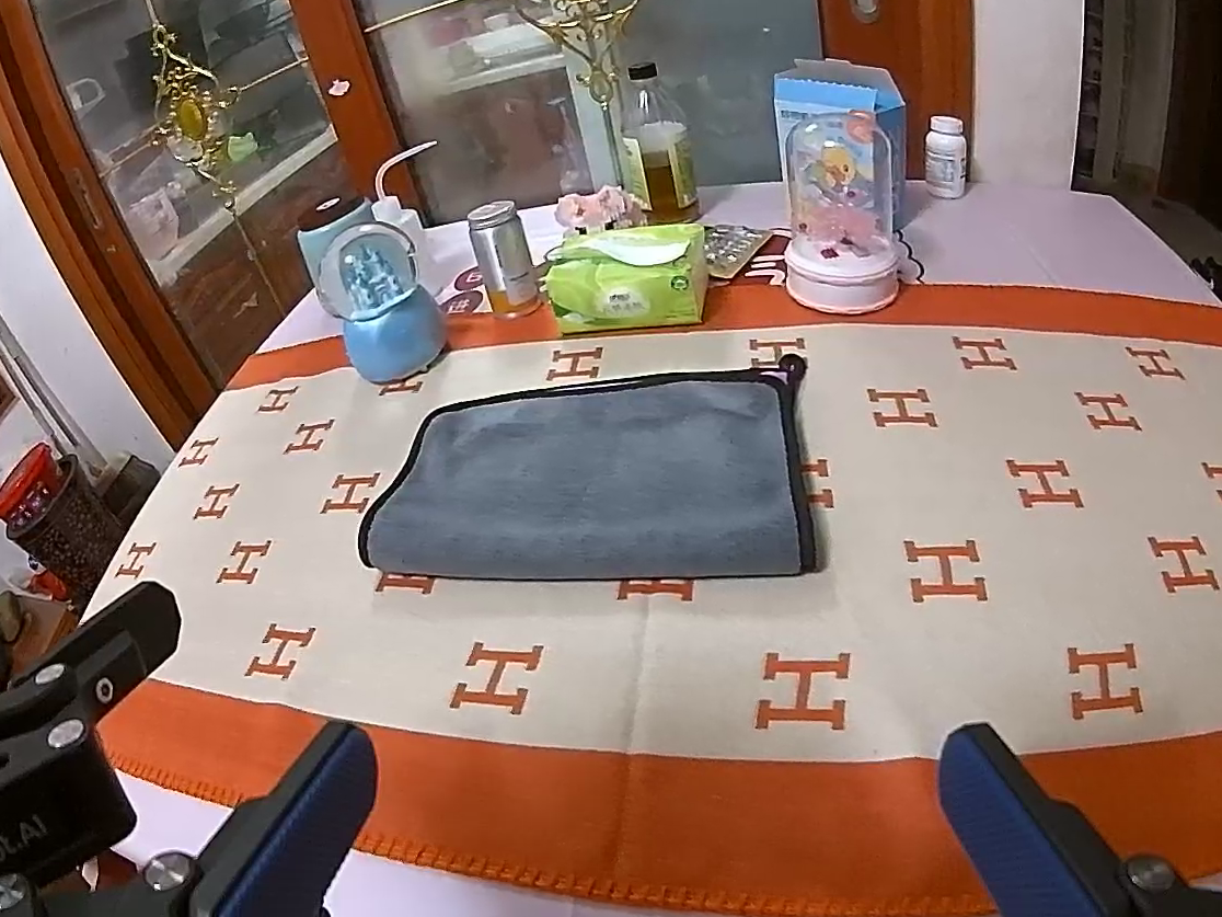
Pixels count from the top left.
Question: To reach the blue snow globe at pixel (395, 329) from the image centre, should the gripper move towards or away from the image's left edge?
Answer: Towards.

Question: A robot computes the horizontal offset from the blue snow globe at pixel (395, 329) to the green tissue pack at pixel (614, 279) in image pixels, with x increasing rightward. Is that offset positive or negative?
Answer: Positive.

